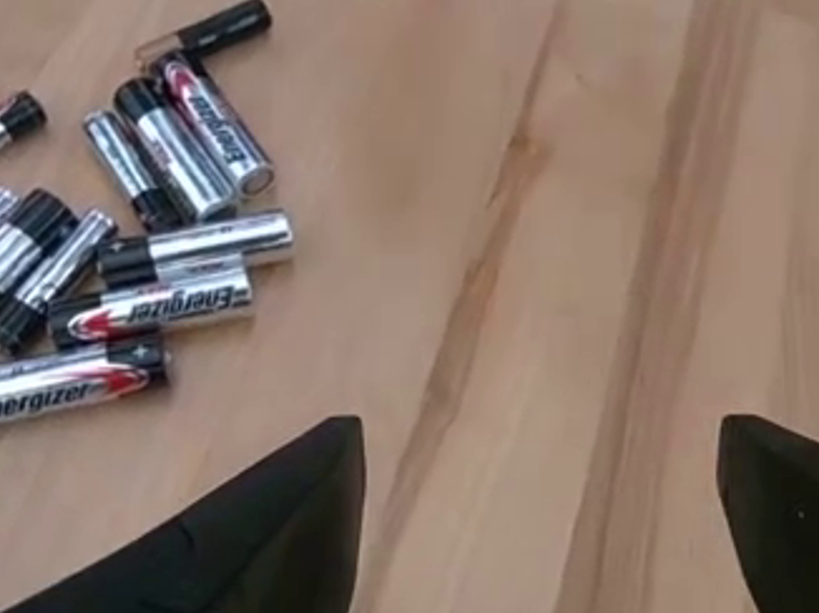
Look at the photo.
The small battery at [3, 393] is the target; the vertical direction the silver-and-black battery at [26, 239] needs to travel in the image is down.
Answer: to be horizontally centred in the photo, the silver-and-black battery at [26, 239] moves right.
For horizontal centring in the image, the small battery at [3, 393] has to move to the right.
